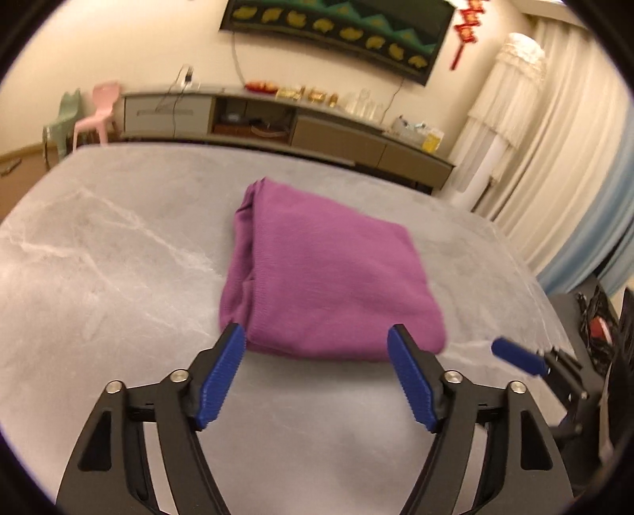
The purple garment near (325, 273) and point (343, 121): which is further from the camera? Point (343, 121).
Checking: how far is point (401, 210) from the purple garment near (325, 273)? 12.6in.
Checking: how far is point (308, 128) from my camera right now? 52.2in.
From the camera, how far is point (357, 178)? 19.5in.
